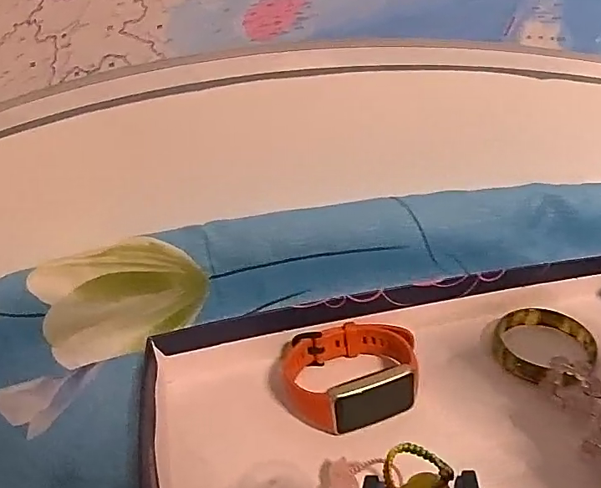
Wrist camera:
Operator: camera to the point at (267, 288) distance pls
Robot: The scene depth at the point at (267, 288) is 343 mm.
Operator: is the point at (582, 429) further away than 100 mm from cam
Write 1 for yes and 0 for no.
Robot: 1
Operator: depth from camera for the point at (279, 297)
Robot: The z-distance from the camera to the point at (279, 297) is 344 mm.
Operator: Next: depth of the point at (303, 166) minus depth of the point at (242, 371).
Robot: Behind the point at (242, 371), at a greater camera distance, sits the point at (303, 166), by 77 mm.
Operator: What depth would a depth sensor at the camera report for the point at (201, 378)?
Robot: The point at (201, 378) appears at a camera distance of 265 mm.
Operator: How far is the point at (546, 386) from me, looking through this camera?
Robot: The z-distance from the camera to the point at (546, 386) is 231 mm.
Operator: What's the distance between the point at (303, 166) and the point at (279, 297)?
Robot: The vector from the point at (303, 166) to the point at (279, 297) has a length of 88 mm.
